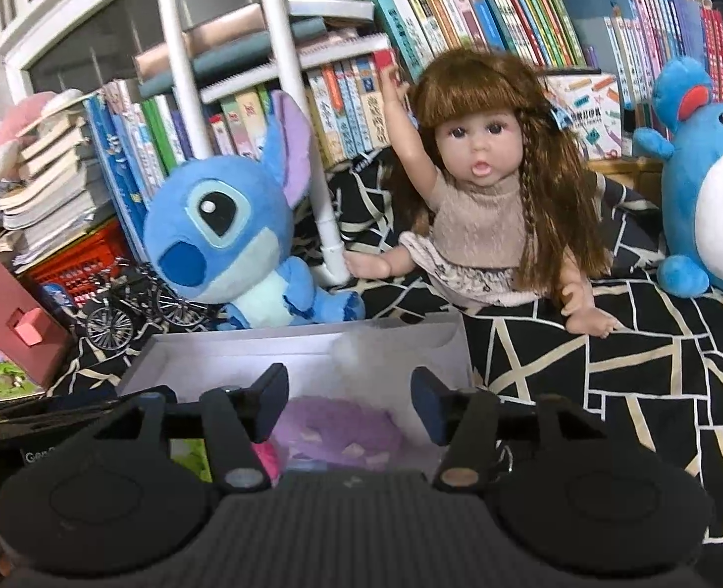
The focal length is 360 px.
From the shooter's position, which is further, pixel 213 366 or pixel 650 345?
pixel 213 366

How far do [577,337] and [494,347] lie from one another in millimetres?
73

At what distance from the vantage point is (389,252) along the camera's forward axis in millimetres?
348

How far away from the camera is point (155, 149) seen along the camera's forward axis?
345 mm

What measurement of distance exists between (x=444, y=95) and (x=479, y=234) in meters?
0.12

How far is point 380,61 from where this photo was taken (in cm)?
30.1

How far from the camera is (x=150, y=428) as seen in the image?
69mm

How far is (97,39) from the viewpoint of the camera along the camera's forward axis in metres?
0.47

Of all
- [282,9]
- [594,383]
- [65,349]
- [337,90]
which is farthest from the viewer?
[65,349]

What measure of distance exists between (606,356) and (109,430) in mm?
302

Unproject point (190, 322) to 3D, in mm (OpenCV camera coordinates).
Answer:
(-200, 35, 400)

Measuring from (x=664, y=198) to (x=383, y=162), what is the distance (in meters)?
0.29

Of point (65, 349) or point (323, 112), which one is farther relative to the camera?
point (65, 349)

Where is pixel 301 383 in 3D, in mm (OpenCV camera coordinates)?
(-47, 70, 283)

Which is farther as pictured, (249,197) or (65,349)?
(65,349)

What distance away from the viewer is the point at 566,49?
31.4 cm

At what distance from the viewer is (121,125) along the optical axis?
1.016ft

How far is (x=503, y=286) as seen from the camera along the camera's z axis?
0.30 m

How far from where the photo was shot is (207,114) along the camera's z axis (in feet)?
1.09

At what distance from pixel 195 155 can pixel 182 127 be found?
0.05m

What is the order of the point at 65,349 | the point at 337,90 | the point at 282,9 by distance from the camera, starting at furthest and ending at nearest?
the point at 65,349
the point at 337,90
the point at 282,9

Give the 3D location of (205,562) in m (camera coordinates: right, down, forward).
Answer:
(-0.020, 0.036, 0.036)

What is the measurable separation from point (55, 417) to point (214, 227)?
180mm
